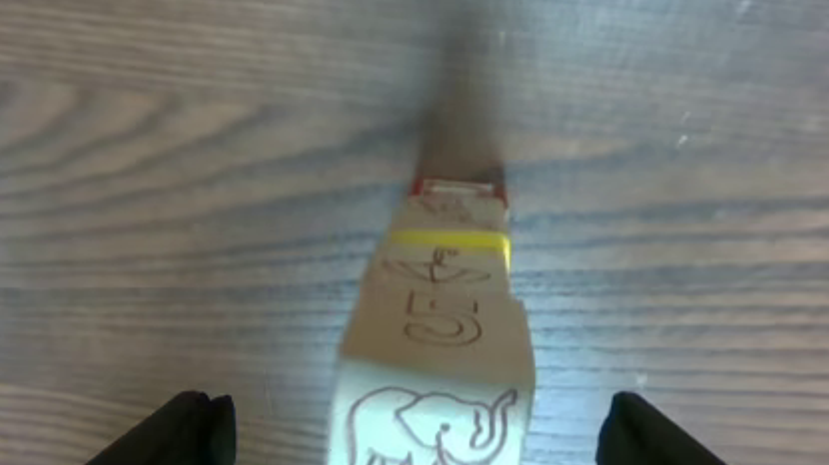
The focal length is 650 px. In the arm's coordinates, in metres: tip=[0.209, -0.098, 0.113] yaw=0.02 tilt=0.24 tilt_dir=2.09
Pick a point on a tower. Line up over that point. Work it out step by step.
Tower: pixel (432, 420)
Where the gripper would land: (394, 401)
Offset right in the picture ≈ 0.006 m
Offset up in the picture ≈ -0.003 m
Picture right, in the arm's axes = (cos(yaw), sin(yaw)) = (cos(0.02), sin(0.02)) = (1.000, 0.020)
Picture up, in the arm's axes = (-sin(yaw), cos(yaw)) = (-0.020, 1.000)
Move = offset right × picture right + offset up × picture up = 0.006 × (1.000, 0.020) + (-0.003) × (-0.020, 1.000) = (0.006, -0.003) m
New position = tip + move = (0.209, -0.098) + (0.006, -0.003) = (0.215, -0.101) m
Distance to move = √(0.006² + (-0.003)²) = 0.007 m
Lined up to begin with (within 0.02 m)? 0.007 < 0.02, so yes
